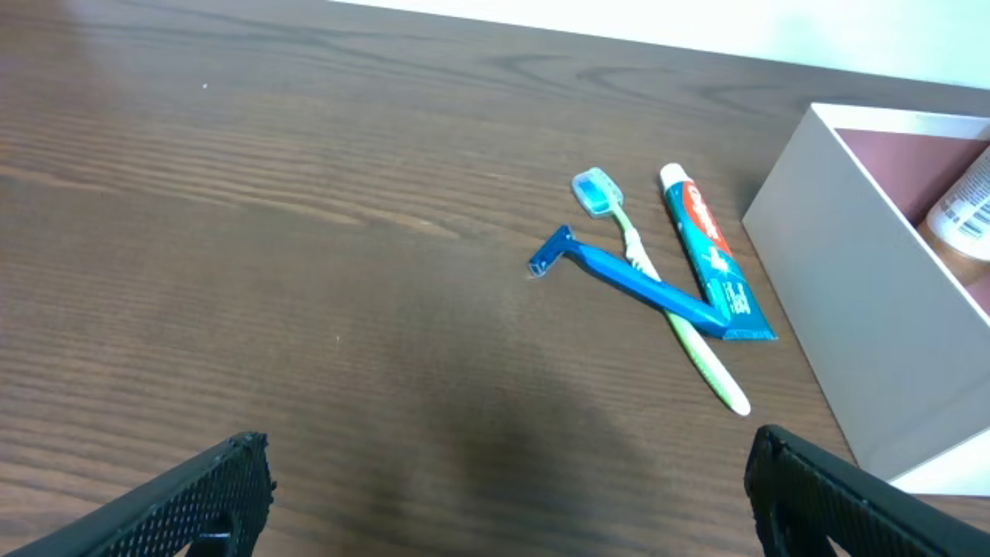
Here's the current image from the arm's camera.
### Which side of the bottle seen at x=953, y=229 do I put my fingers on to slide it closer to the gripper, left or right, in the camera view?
Right.

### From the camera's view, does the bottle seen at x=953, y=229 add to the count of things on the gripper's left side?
No.

